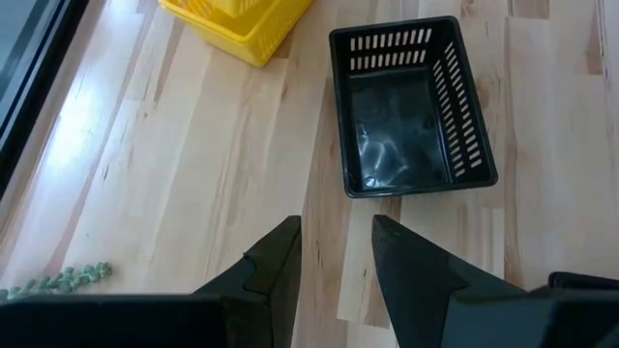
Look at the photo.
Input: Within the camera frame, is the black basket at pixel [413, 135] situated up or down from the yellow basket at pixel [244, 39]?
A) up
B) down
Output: B) down
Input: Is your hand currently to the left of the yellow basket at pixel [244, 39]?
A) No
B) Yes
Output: A) No
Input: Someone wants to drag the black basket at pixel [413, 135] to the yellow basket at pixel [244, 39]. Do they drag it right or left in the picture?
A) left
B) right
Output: A) left
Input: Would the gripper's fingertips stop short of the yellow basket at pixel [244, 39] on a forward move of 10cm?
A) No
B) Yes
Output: B) Yes
